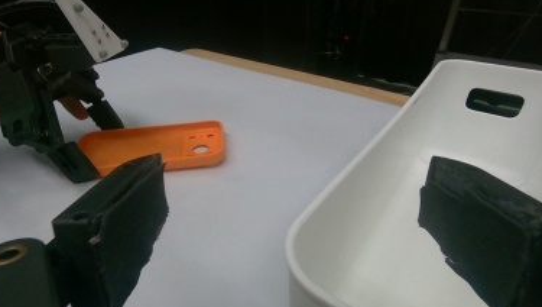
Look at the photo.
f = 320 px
Say the depth of the spot at pixel (454,44). I need it in mm. Answer in a sentence. The spot at pixel (454,44) sits 1725mm from the camera.
From the camera, how far is the spot at pixel (343,275)? I need it in mm. Answer in a sentence. From where the picture was taken, the spot at pixel (343,275) is about 194mm away.
what depth is the spot at pixel (216,49) at
I need it in mm. Answer in a sentence. The depth of the spot at pixel (216,49) is 1655mm.
Please compute the straight-line distance between the spot at pixel (216,49) and the spot at pixel (454,44). I need it in mm. Answer in a sentence. The distance from the spot at pixel (216,49) to the spot at pixel (454,44) is 1289mm.
